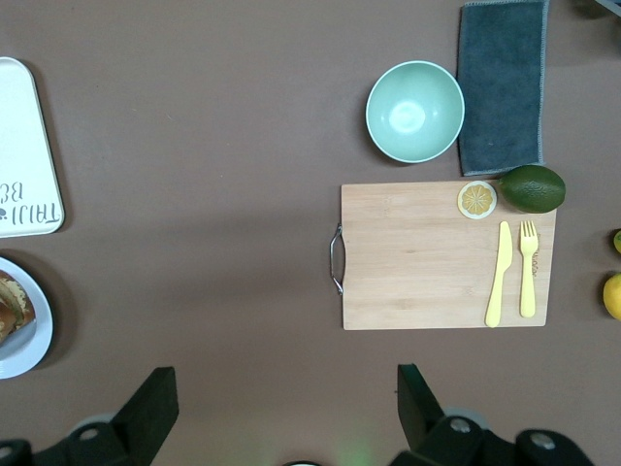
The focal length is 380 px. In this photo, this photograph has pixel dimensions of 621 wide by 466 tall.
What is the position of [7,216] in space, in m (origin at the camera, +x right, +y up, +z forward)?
(-0.492, 0.028, 0.600)

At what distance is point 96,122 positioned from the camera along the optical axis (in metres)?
0.57

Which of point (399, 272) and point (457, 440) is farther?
point (399, 272)

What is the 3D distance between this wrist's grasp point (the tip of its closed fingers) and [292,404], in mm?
542

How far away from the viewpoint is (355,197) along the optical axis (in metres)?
0.57

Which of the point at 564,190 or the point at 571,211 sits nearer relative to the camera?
the point at 564,190

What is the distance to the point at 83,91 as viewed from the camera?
0.56 meters

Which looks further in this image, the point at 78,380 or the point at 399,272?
the point at 78,380

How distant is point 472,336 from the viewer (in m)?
0.62

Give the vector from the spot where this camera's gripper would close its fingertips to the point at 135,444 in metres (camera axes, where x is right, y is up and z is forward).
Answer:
(-0.044, -0.005, -0.049)

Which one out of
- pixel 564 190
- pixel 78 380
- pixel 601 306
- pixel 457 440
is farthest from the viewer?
pixel 78 380

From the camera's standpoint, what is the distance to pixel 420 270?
1.942 ft

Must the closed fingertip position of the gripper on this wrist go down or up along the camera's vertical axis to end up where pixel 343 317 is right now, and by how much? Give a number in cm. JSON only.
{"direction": "down", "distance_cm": 7.6}

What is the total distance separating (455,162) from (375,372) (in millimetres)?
366

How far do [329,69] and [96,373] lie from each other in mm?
640

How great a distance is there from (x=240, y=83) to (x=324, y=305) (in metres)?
0.37

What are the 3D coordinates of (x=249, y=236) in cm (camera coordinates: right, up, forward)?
(-9.9, -0.3, 59.7)

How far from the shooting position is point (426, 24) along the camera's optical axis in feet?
1.75

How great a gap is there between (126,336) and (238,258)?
0.24 metres

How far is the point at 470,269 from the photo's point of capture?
0.59 m

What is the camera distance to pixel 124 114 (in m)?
0.57

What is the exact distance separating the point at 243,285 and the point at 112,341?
253mm

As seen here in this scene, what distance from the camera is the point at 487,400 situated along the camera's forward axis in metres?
0.64

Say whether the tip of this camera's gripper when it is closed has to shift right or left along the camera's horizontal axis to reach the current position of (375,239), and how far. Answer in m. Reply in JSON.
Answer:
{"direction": "right", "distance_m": 0.109}

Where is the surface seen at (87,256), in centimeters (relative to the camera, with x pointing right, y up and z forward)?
(-36.9, -3.7, 61.2)

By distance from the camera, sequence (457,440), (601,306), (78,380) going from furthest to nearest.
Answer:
(78,380) → (601,306) → (457,440)

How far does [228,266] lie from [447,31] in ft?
1.58
